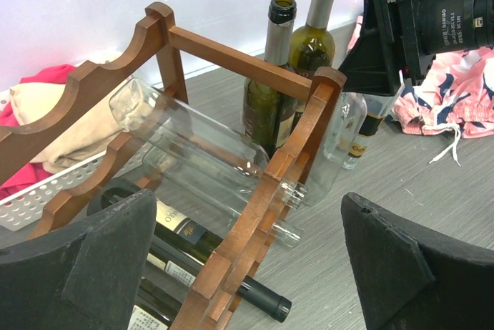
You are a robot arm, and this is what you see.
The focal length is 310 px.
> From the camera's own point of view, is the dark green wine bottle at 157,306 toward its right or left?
left
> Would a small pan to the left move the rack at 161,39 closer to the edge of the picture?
no
